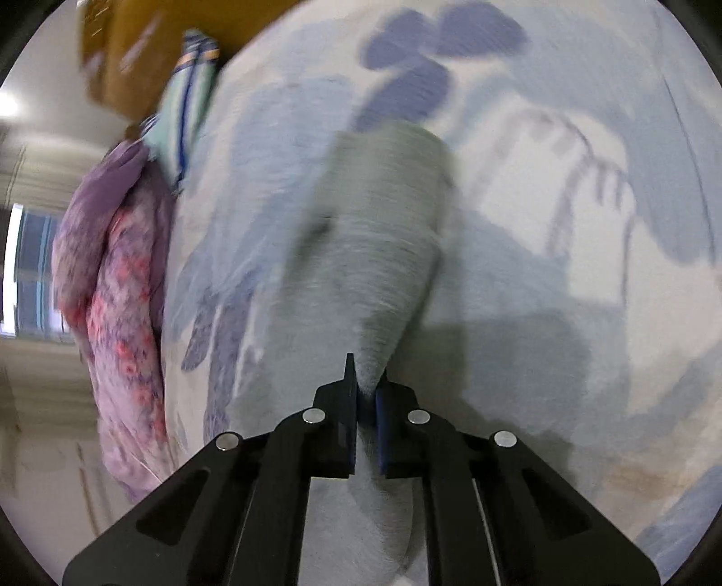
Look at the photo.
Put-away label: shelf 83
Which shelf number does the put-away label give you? The label gives shelf 83.
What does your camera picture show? It shows a dark gripper at a piece of grey cloth over patterned blue and white bedding, with pink floral fabric and a bright window off to the left.
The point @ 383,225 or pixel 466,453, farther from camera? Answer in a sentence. Between the point @ 383,225 and pixel 466,453, the greater distance from the camera belongs to the point @ 383,225.
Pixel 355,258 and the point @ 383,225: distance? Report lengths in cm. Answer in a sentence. The point @ 383,225 lies at a distance from pixel 355,258 of about 2.4 centimetres.
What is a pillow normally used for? Resting your head on
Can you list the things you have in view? I can see a grey cloth, a bed cover with a blue, white and grey pattern, some pillows or cushions, a window and my dark gripper fingers.
